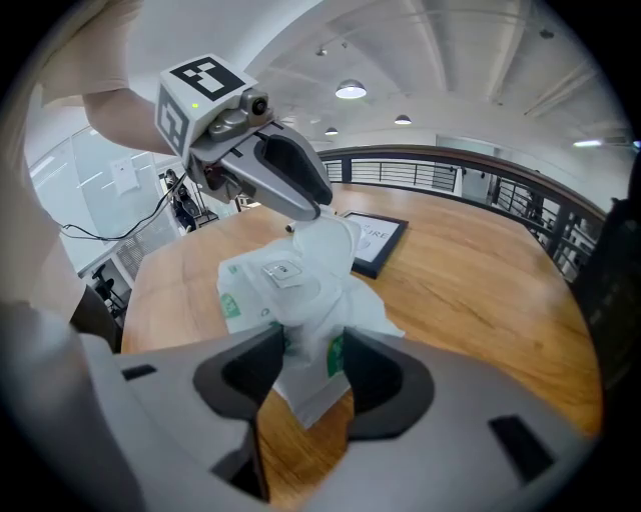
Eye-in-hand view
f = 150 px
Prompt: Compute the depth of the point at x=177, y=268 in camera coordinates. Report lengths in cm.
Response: 26 cm.

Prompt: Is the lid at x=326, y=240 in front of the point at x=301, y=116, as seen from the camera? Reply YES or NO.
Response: YES.

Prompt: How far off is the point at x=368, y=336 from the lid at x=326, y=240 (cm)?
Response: 9 cm.

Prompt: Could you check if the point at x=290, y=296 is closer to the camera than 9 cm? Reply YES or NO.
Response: NO.

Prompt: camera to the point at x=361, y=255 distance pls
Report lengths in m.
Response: 0.22 m.

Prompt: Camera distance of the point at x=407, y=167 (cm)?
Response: 432 cm.

